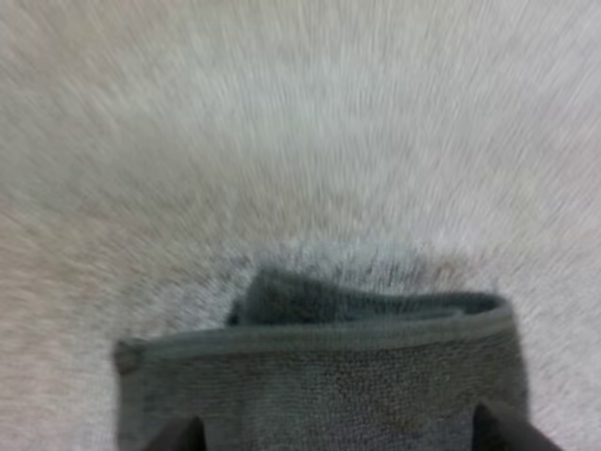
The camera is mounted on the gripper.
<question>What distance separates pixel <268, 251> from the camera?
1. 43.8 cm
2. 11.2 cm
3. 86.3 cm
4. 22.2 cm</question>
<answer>4.</answer>
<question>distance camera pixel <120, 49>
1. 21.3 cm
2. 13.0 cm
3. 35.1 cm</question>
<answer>1.</answer>
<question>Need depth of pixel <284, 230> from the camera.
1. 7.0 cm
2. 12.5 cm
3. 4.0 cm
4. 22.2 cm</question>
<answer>4.</answer>
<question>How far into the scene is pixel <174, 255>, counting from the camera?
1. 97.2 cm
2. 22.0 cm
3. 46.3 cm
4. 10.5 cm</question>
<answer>2.</answer>
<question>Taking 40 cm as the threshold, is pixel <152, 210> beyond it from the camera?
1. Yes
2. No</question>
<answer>2.</answer>
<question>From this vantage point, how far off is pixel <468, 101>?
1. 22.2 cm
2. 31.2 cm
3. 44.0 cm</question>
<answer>1.</answer>
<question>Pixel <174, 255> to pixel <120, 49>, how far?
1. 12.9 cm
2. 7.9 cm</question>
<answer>2.</answer>
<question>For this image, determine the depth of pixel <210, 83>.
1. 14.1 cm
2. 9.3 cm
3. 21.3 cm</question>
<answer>3.</answer>
